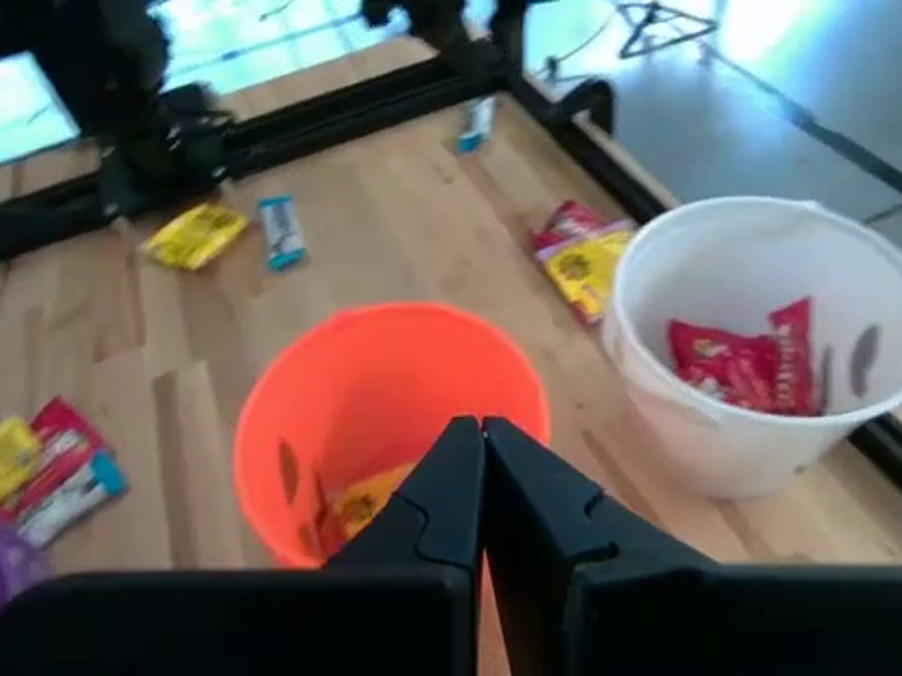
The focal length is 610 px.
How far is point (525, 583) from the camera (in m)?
0.07
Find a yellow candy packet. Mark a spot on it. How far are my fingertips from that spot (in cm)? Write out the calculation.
Where the fingertips would meet: at (487, 441), depth ≈ 10.9 cm
Yellow candy packet: at (194, 237), depth ≈ 55.5 cm
Forward = object depth − fingertip depth = 55.5 − 10.9 = 44.6 cm
Right of the fingertips ≈ -22.4 cm
Down from the fingertips ≈ -11.0 cm
Straight-line distance = √(forward² + right² + down²) = √(44.6² + (-22.4)² + (-11.0)²) = 51.1 cm
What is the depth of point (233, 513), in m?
0.39
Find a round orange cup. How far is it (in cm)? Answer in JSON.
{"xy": [399, 367], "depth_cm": 34.8}
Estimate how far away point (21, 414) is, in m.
0.46
